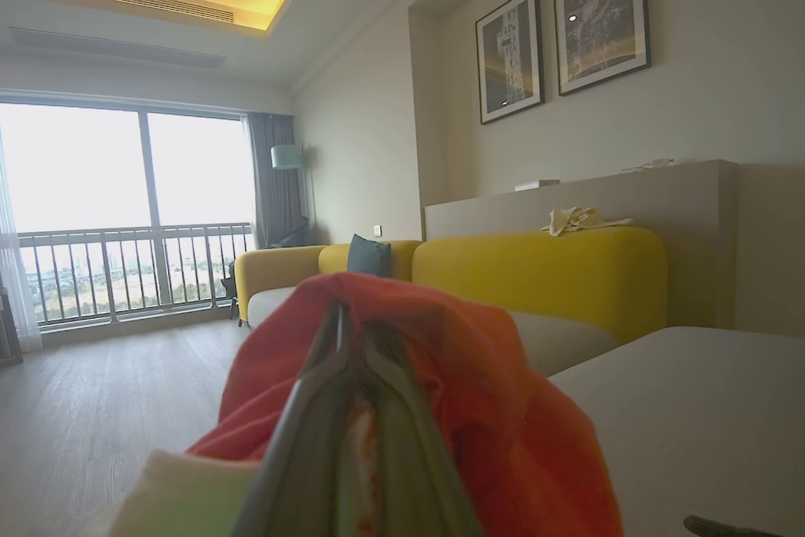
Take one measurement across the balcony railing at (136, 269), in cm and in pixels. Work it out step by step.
Physical size ≈ 72.1 cm
Endpoints: (135, 227), (139, 313)
Size in the image = sqrt((139 - 135)^2 + (313 - 227)^2) = 86 px
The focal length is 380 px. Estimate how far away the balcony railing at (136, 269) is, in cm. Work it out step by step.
Distance from the camera = focal length * physical size / size in the image = 380 * 72.1 / 86 = 318.6 cm
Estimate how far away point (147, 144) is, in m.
3.20
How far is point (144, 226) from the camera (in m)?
3.16
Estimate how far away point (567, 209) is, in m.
1.52
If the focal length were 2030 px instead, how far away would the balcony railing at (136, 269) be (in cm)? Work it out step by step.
Distance from the camera = focal length * physical size / size in the image = 2030 * 72.1 / 86 = 1701.9 cm
